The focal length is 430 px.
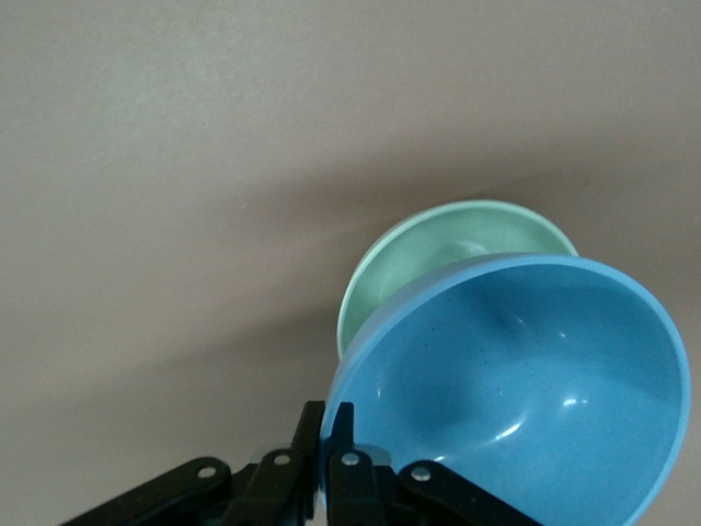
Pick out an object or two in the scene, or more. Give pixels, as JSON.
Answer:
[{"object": "green bowl", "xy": [437, 258]}]

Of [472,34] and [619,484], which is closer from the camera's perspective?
[619,484]

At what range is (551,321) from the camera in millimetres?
171

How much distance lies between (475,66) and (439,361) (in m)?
0.161

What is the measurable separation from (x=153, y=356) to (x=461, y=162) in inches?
8.78

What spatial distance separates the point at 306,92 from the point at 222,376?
182 millimetres

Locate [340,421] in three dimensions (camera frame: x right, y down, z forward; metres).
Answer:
(-0.005, 0.052, 0.144)

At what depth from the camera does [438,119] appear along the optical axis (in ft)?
0.784

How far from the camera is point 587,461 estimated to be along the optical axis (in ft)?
0.550

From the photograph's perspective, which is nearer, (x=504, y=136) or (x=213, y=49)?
(x=213, y=49)

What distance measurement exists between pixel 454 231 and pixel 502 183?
0.052 m

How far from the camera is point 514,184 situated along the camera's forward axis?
0.256m

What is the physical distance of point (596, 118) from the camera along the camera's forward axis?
24.8 centimetres

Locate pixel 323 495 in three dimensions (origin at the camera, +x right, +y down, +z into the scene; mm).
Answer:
(-9, 65, 121)

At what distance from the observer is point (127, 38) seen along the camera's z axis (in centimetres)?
21.0

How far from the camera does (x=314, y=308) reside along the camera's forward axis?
26.7 cm

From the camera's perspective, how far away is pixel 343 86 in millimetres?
228

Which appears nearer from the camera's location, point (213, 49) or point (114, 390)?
point (213, 49)
